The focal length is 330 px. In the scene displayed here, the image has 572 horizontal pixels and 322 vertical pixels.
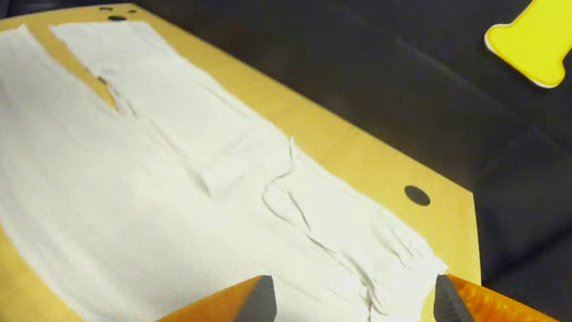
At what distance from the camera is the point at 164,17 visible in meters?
0.762

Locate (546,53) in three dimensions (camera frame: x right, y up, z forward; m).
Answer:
(0.432, 0.207, 0.379)

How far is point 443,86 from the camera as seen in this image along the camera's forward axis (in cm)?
51.5

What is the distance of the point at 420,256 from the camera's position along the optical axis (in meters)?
0.359

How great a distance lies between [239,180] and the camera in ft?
1.313

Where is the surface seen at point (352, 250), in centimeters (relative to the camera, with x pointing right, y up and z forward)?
(7.3, -11.9, 35.3)

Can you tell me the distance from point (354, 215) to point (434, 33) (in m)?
0.372

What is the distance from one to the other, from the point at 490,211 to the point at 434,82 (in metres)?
0.366

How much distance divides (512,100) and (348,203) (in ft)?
1.205

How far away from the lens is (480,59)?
1.472ft

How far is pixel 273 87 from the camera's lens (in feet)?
2.241

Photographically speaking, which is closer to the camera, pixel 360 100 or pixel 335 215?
pixel 335 215

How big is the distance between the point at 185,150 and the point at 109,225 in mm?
165

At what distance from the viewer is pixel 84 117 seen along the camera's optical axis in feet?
1.198

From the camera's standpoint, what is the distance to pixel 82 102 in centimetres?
38.7

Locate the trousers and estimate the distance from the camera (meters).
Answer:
[133, 176], 0.330 meters

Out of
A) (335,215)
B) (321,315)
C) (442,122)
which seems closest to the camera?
(321,315)

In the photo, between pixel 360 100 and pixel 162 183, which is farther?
pixel 360 100
